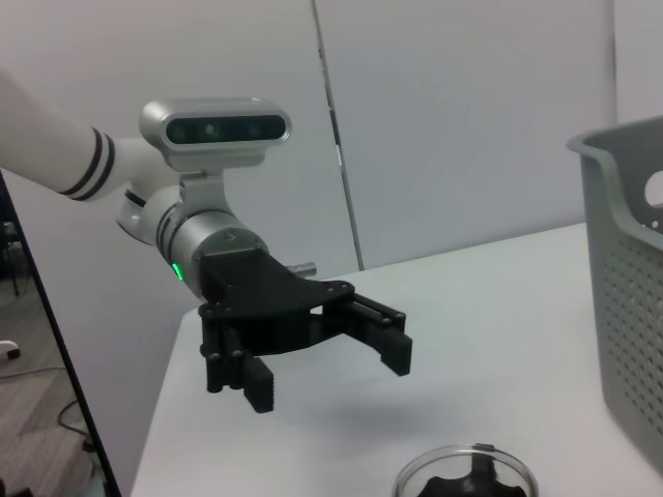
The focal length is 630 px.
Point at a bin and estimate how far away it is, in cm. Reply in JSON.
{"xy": [627, 260], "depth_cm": 36.1}
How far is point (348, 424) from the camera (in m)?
0.49
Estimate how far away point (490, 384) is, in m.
0.51
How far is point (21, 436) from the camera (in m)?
2.06
